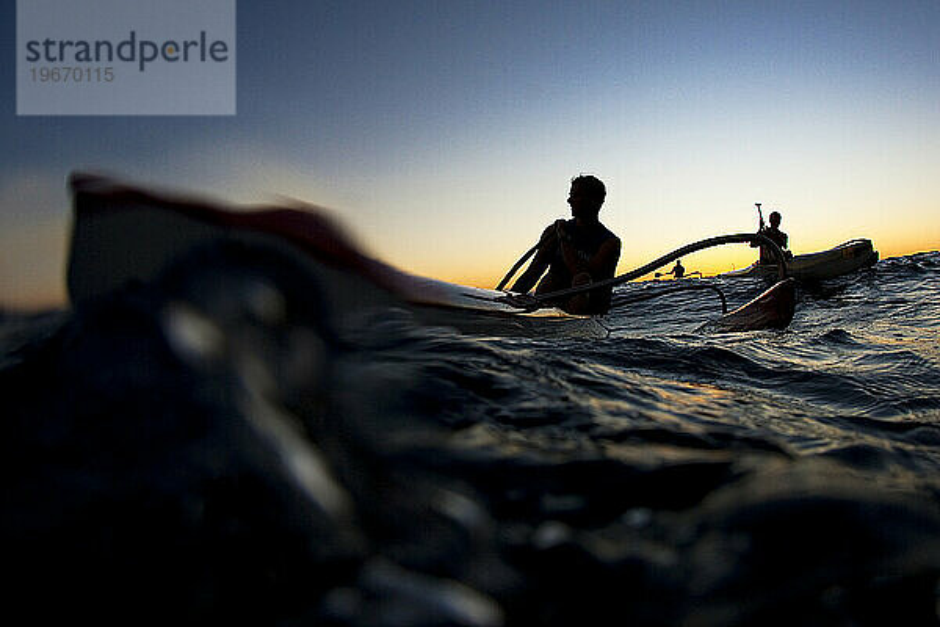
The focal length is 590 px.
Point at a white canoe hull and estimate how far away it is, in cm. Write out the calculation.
Location: (298, 232)
Edge pixels: (77, 218), (603, 331)
Apparent size = √((603 - 77)² + (331 - 218)²) = 538 px
Real size ≈ 200.0 cm
Depth = focal length · real size / apparent size = 590 · 200.0 / 538 = 219.3 cm
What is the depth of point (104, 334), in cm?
185.5
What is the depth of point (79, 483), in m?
1.756
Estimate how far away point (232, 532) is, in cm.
173.3
